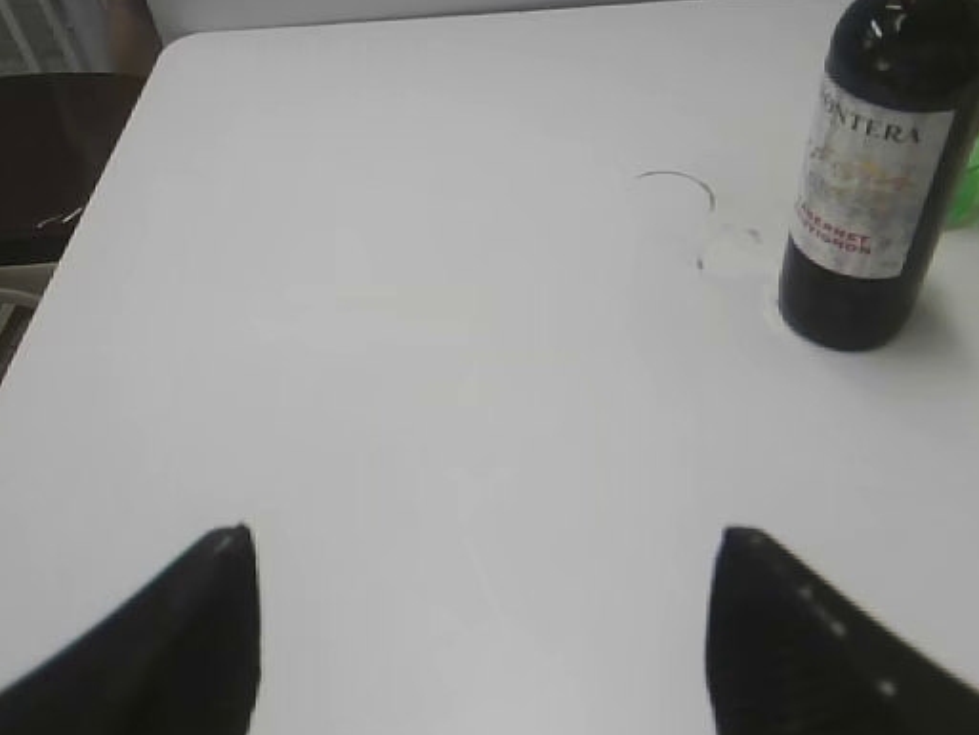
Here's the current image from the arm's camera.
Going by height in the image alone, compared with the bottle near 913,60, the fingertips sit lower.
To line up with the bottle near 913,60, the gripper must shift right.
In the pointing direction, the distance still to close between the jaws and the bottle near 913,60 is 9.6 in.
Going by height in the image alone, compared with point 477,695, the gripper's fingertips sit higher.
